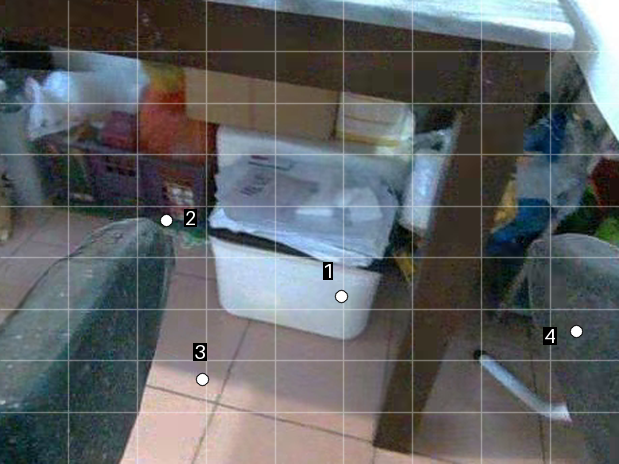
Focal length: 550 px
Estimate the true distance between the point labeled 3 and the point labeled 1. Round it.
~11 in
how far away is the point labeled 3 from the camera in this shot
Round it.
~38 in
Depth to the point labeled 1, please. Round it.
~37 in
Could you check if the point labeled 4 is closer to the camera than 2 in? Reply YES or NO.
NO
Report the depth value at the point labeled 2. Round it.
~49 in
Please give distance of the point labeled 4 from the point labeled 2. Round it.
~48 in
